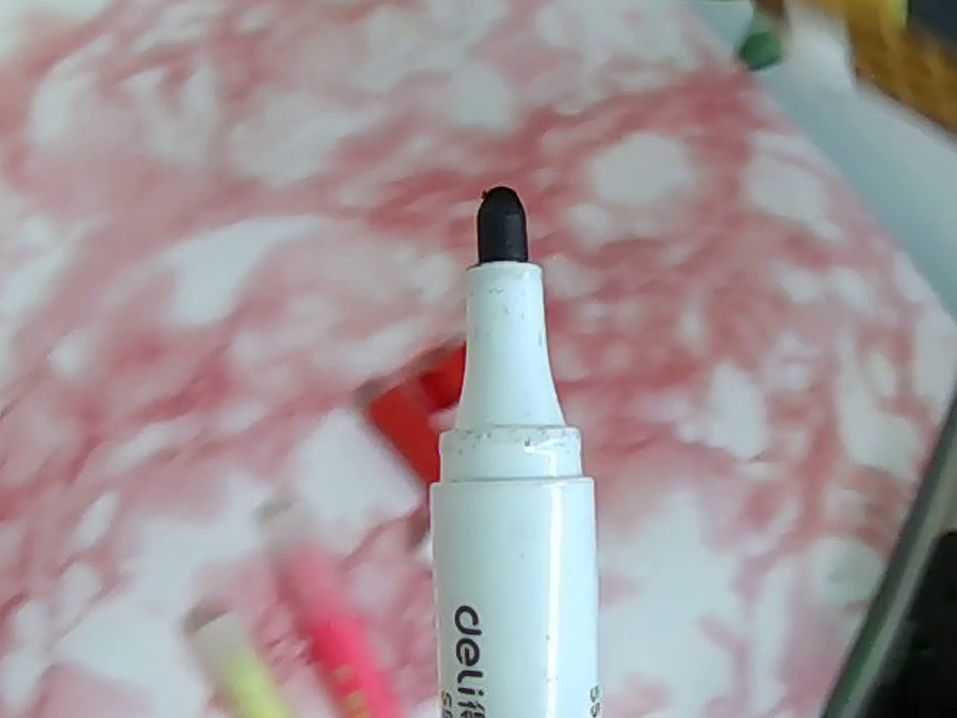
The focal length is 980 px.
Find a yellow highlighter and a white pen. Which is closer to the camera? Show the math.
Yellow highlighter: pixel (217, 636), depth ≈ 25.4 cm
White pen: pixel (517, 499), depth ≈ 7.9 cm
Compare the depths: 7.9 < 25.4
Answer: white pen
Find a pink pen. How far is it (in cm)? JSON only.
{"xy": [306, 570], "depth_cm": 27.8}
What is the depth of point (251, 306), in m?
0.32
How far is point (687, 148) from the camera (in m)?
0.51
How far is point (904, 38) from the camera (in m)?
0.18
